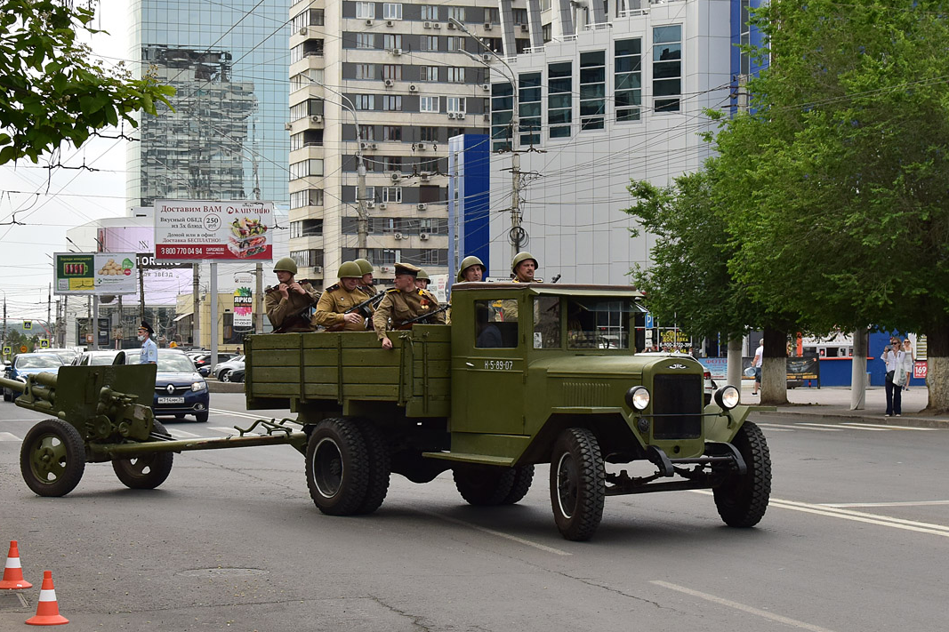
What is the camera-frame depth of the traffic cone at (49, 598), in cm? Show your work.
Edges: (46, 570), (46, 625)
Physical size across the view ≈ 32.9 cm
Size in the image = 625 - 570 = 55 px
Focal length ≈ 1340 px
Depth = focal length × physical size / size in the image = 1340 × 32.9 / 55 = 801.6 cm
